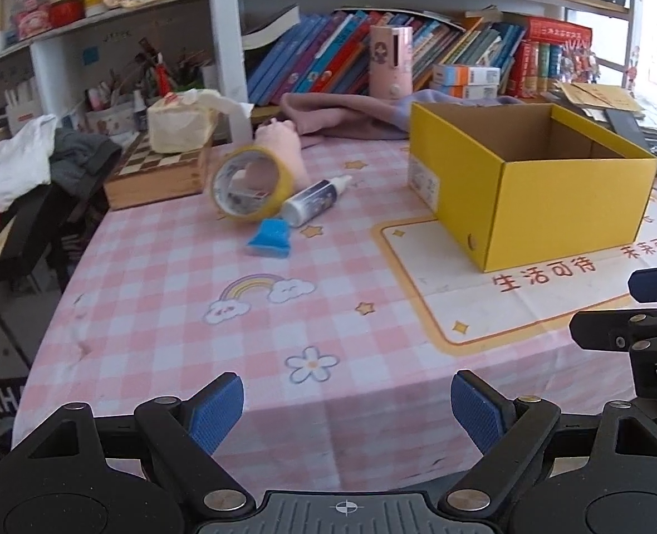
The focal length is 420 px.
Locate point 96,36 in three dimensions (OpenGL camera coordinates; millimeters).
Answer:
(-576, 568, -794)

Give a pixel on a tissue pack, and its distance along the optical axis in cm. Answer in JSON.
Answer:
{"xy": [181, 122], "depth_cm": 54.9}

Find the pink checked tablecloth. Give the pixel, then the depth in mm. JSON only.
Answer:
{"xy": [170, 284], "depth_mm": 401}

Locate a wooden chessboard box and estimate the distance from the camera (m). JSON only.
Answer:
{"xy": [158, 172], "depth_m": 0.536}

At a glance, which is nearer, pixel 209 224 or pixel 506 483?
pixel 506 483

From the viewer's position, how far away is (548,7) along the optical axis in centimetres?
89.3

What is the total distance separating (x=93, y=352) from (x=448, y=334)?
30.9 centimetres

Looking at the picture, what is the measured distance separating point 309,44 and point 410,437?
2.370 feet

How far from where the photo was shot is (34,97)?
68.2cm

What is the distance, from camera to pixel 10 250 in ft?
1.561

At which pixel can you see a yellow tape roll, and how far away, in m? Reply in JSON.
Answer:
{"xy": [250, 184], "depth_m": 0.497}

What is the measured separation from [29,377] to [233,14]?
62.4 cm

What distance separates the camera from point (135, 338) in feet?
1.115

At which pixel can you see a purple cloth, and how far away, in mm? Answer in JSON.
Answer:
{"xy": [348, 114], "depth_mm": 678}

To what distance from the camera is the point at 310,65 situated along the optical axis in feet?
2.505

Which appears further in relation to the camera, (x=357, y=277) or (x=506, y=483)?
(x=357, y=277)

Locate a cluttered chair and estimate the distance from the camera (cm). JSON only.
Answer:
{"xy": [14, 184], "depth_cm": 53.2}

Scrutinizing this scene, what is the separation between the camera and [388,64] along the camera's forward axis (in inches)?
27.71

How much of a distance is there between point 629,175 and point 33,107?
1054 mm

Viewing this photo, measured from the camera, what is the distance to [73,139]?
61.9 cm

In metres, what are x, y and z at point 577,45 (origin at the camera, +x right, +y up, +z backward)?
(0.589, 0.540, -0.767)

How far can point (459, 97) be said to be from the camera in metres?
0.785

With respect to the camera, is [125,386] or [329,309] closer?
[125,386]
